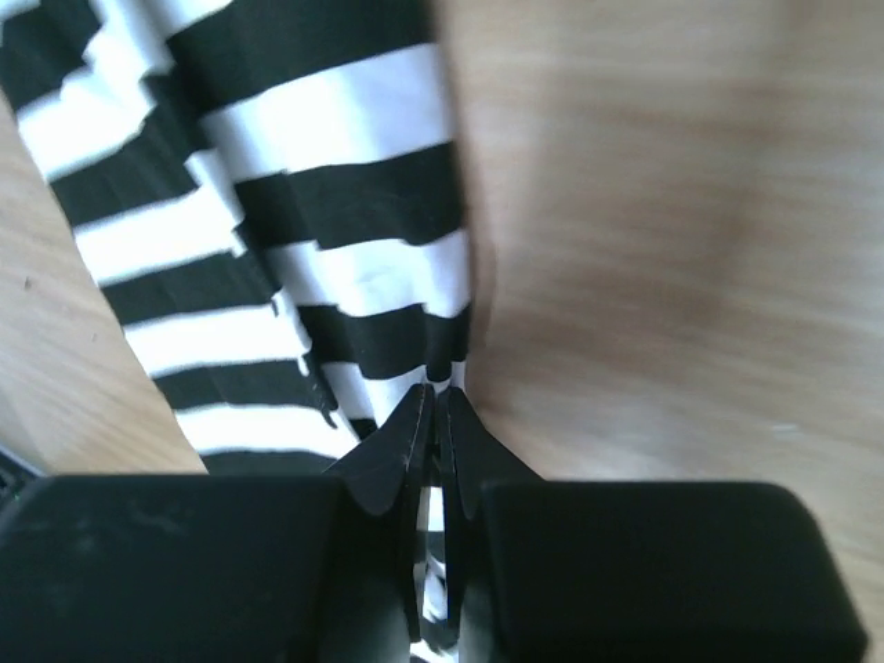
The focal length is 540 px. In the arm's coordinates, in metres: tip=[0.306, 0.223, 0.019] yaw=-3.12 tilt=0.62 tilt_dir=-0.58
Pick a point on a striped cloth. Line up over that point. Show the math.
Striped cloth: pixel (246, 158)
Spot straight below the gripper: (445, 384)
Offset right in the image ≈ -0.057 m
Offset up in the image ≈ 0.058 m
Image right, in the arm's axes = (cos(yaw), sin(yaw)) = (cos(-3.12), sin(-3.12)) = (-1.000, -0.022)
Image up, in the arm's axes = (-sin(yaw), cos(yaw)) = (0.022, -1.000)
Move = offset right · image right + offset up · image up = -0.057 · (-1.000, -0.022) + 0.058 · (0.022, -1.000) = (0.058, -0.057) m
Goal = tip + move = (0.306, 0.223) + (0.058, -0.057) = (0.364, 0.166) m
Distance to move = √(0.058² + (-0.057)²) = 0.081 m
Lined up before moving (within 0.02 m)? 0.081 ≥ 0.02, so no
